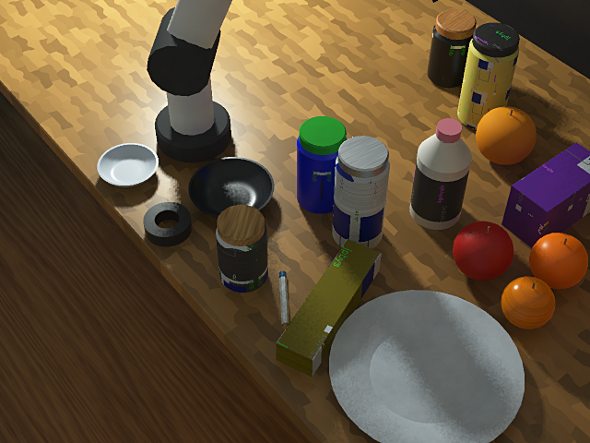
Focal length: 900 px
How far into the scene is the bowl at (230, 185), counting from the camera (inches)? Use a full sentence.
The camera is separated from the bowl at (230, 185) by 48 inches.
Distance from camera: which is greater, the bottle at (441, 177) or point (14, 207)? Use a full sentence.
Of the pair the bottle at (441, 177) and point (14, 207), the one farther out is point (14, 207).
What's the distance to point (253, 18) from the camera position (inches)? Use a full sentence.
The z-distance from the camera to point (253, 18) is 58 inches.
How far away from the viewer does the pencil at (284, 299) sit (inches)? Use a full sentence.
The pencil at (284, 299) is at a depth of 43 inches.
What is the true 3D distance from the bottle at (441, 177) to point (228, 210) (inches)? Use a full sentence.
From the bottle at (441, 177) to point (228, 210) it is 10 inches.
which is nearer, point (228, 210) or point (213, 149)
Use a full sentence.
The nearer to the camera, of point (228, 210) and point (213, 149), is point (228, 210).
Does the camera see point (485, 376) from a shorter distance than point (500, 61)?
Yes
